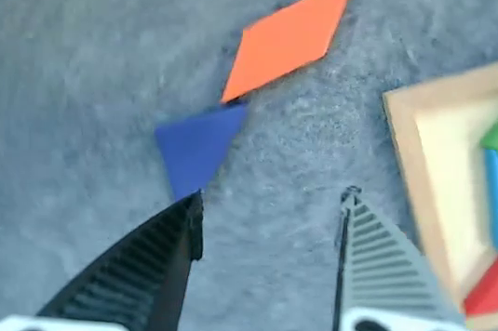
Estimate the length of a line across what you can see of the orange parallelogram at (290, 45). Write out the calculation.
Actual span ≈ 2.5 cm
Opposite edges: (274, 13), (300, 66)
Span in pixels = sqrt((300 - 274)^2 + (66 - 13)^2) = 59 px
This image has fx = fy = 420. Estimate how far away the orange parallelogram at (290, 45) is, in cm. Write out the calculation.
Distance = focal length * actual span / span in pixels = 420 * 2.5 / 59 = 17.8 cm
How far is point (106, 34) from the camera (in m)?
0.195
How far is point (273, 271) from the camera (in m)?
0.209
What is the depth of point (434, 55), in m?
0.180
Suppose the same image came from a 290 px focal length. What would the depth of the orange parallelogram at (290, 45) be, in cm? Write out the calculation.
Distance = focal length * actual span / span in pixels = 290 * 2.5 / 59 = 12.3 cm
